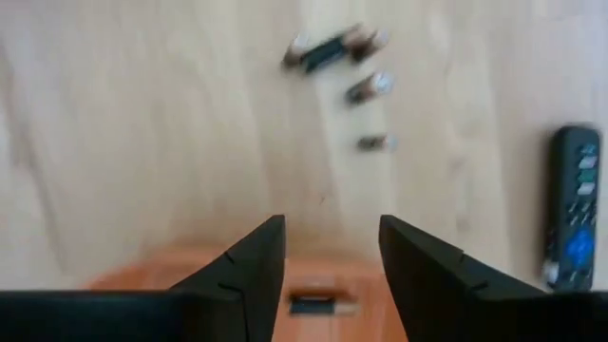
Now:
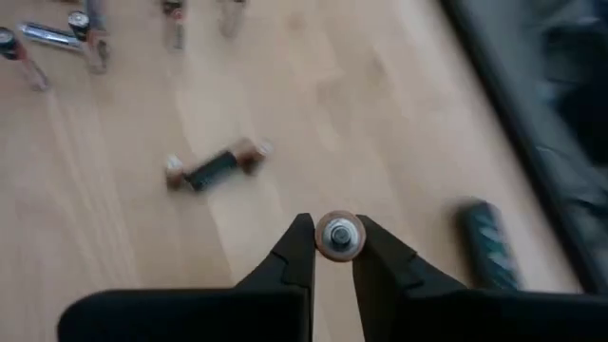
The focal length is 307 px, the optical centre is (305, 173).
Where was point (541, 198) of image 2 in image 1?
out of view
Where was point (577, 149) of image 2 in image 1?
out of view
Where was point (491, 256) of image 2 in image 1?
[578, 183]
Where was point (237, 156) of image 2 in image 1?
[346, 42]
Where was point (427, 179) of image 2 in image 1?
[535, 94]
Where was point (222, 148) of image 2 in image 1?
[336, 31]
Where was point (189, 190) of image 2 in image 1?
[300, 72]
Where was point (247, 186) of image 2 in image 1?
[352, 74]
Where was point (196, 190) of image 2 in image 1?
[306, 72]
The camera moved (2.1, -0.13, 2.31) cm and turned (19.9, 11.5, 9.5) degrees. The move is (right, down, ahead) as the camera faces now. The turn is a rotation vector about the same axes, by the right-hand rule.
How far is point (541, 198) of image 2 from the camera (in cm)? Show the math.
Same point in image 1: out of view, so can't triangulate
Depth ≈ 29.6 cm
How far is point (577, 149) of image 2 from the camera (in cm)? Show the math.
Same point in image 1: out of view, so can't triangulate
Depth ≈ 197.2 cm
